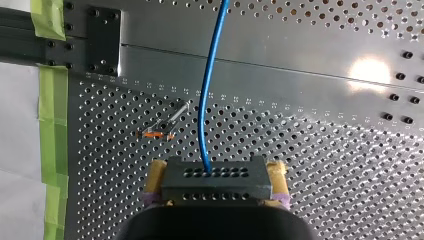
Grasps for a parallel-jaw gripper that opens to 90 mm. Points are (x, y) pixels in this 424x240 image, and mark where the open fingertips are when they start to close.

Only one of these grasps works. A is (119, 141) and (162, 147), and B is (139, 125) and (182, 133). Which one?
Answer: B

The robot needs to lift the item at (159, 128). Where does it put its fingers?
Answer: [[160, 140], [162, 116]]

